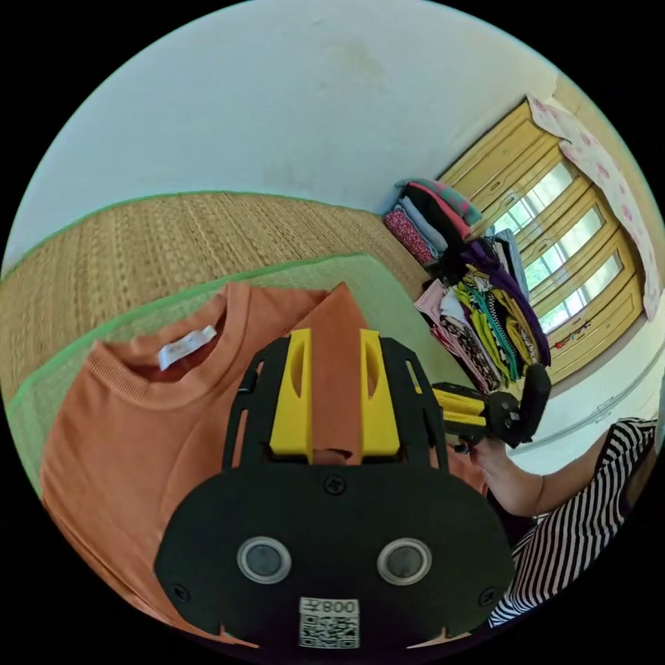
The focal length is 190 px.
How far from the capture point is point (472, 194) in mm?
1035

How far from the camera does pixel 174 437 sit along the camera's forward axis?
0.16m

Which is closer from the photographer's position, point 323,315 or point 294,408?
point 294,408

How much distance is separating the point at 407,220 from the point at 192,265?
1.22 m

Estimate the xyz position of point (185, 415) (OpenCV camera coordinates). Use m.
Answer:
(-0.177, 0.091, 0.178)

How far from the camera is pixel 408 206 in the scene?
3.326 ft

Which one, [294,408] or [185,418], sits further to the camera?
[185,418]

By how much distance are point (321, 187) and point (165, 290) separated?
75.3 cm

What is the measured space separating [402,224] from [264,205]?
3.058ft

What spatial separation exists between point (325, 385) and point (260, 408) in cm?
23.7

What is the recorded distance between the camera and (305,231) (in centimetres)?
53.5

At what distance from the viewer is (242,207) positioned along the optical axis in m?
0.42

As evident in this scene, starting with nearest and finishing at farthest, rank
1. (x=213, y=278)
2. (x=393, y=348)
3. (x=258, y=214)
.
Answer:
(x=393, y=348)
(x=213, y=278)
(x=258, y=214)

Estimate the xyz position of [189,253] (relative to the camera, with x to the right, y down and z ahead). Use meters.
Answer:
(-0.271, -0.159, 0.282)

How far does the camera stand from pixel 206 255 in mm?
303

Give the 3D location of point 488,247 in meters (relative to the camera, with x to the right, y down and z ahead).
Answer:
(0.801, -0.474, 0.753)

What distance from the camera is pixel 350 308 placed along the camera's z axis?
0.41m

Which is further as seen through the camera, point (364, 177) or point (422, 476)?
point (364, 177)

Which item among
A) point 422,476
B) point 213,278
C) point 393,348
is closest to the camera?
point 422,476

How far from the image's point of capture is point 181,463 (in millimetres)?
149

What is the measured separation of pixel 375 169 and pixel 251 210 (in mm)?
735

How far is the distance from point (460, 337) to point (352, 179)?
2.800ft

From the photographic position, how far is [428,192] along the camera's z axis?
34.84 inches
